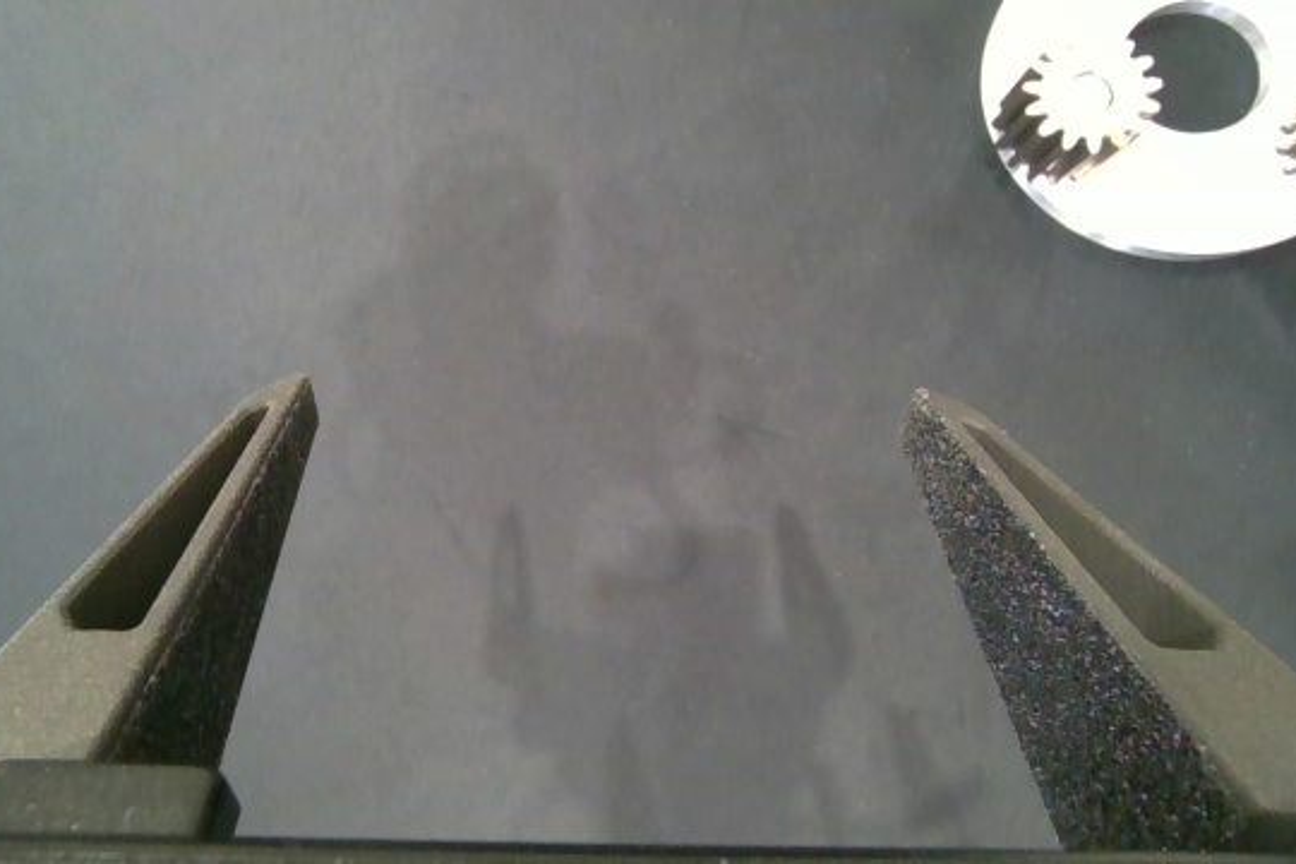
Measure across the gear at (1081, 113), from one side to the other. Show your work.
Actual size ≈ 3.9 cm
Opposite edges: (1043, 56), (1108, 154)
Size in pixels = √((1108 - 1043)² + (154 - 56)²) = 118 px
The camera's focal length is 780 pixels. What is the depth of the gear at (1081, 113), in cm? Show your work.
Depth = focal length · actual size / size in pixels = 780 · 3.9 / 118 = 25.8 cm
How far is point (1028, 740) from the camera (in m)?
0.09
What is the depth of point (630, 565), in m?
0.29
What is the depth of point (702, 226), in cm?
29.9
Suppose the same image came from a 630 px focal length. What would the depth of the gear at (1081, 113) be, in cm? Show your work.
Depth = focal length · actual size / size in pixels = 630 · 3.9 / 118 = 20.8 cm
